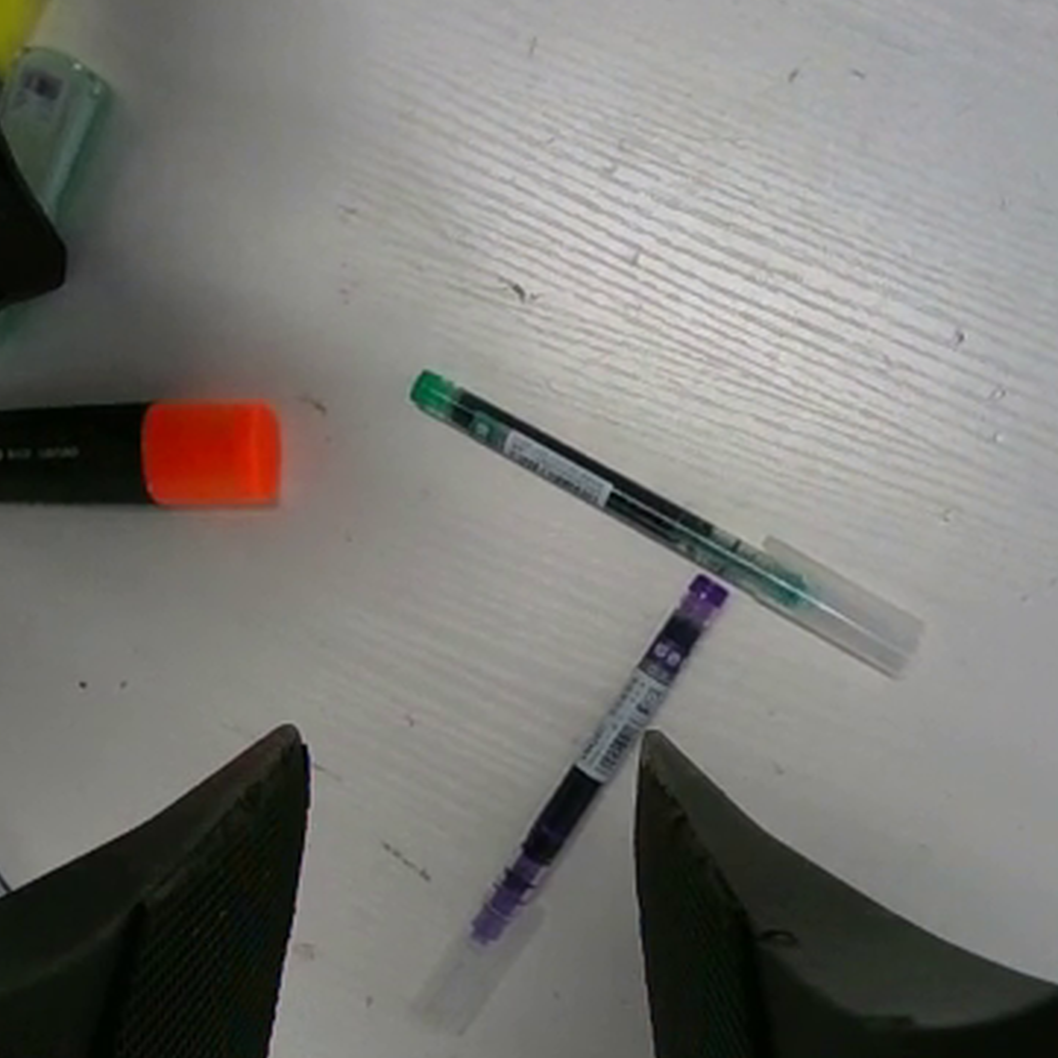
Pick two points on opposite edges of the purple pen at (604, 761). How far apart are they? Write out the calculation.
Real size ≈ 14.1 cm
Edges: (439, 1021), (718, 584)
Size in pixels = √((718 − 439)² + (1021 − 584)²) = 518 px
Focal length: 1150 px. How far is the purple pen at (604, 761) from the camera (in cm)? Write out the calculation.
Depth = focal length × real size / size in pixels = 1150 × 14.1 / 518 = 31.3 cm
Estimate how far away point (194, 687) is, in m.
0.323
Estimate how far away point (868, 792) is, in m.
0.288
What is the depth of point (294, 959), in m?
0.322
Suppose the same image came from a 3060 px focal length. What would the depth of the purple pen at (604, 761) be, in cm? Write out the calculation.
Depth = focal length × real size / size in pixels = 3060 × 14.1 / 518 = 83.3 cm
